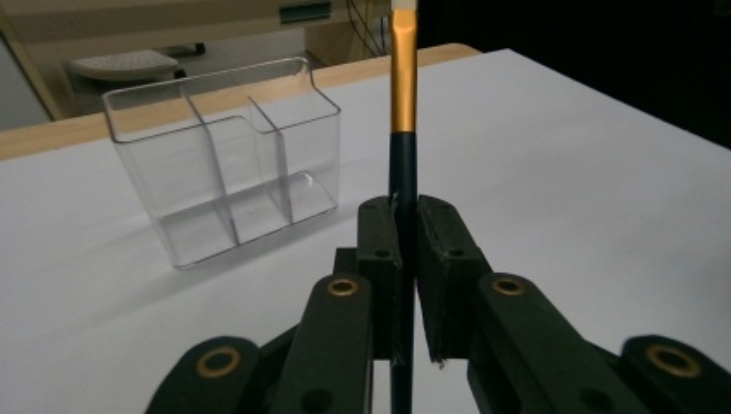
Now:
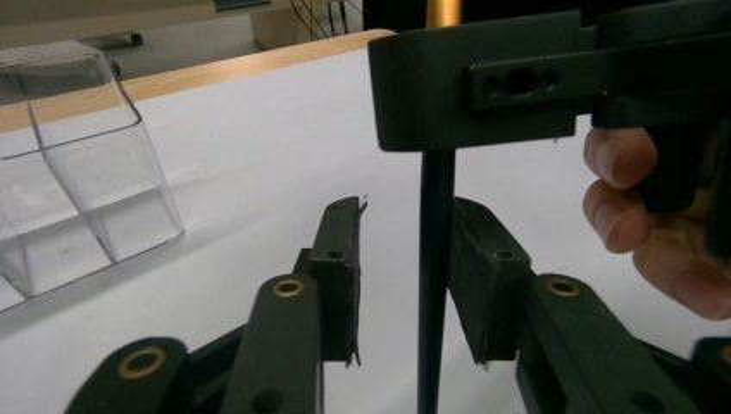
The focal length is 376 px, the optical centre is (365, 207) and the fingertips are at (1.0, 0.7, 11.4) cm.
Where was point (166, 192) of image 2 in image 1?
[335, 169]
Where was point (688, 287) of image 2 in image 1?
out of view
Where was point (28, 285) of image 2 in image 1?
[235, 235]
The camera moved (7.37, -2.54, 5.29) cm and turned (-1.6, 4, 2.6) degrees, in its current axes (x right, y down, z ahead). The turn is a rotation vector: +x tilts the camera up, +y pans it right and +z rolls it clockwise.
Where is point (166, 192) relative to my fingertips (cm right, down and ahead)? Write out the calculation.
In image 1: (335, 169)
Lens distortion: small
Corrected for the turn = (335, 169) rotated by (1.6, -4, -2.6) degrees = (306, 160)
Shift in x = 306 − 166 = 140 px
Pixels from centre = 306 − 365 = -59 px
Depth = (focal length × move right − pixels from centre × move ahead) ÷ shift = (376 × 7.37 − (-59) × 5.29) ÷ 140 = (2771.12 − (-312.11)) ÷ 140 = 3083.23 ÷ 140 = 22.0 cm
Right of the camera ≈ -11.8 cm
Down from the camera ≈ -0.9 cm
From the fingertips = (right, down, depth) − fingertips = (-11.8, -0.9, 22.0) − (1.0, 0.7, 11.4) = (-12.8, -1.6, 10.6) cm
Between the fingers? no
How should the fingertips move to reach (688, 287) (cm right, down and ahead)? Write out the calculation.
In image 1: out of view, so can't triangulate
Estimated depth ≈ 11.1 cm
Right of the camera ≈ 9.7 cm
Down from the camera ≈ 2.4 cm
From the fingertips = (right, down, depth) − fingertips = (9.7, 2.4, 11.1) − (1.0, 0.7, 11.4) = (8.7, 1.7, -0.3) cm
Between the fingers? no
